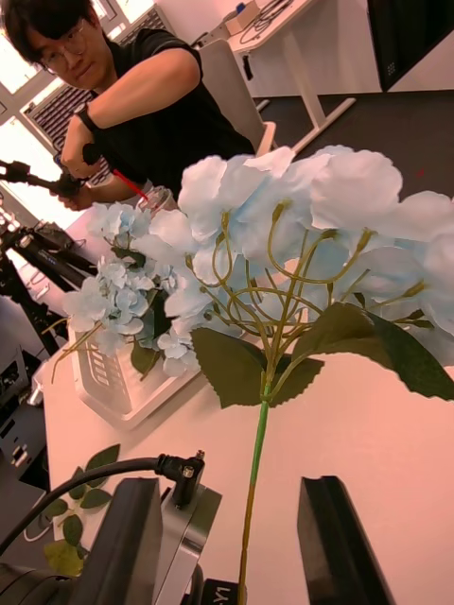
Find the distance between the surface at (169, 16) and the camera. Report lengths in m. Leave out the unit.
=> 3.526
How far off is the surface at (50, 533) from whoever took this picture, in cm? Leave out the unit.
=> 159.2
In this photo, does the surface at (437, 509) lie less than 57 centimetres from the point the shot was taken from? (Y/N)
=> Y.
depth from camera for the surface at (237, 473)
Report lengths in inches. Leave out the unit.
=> 19.0
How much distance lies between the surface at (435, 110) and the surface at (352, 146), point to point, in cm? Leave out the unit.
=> 44.2
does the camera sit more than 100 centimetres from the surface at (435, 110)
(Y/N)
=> Y.
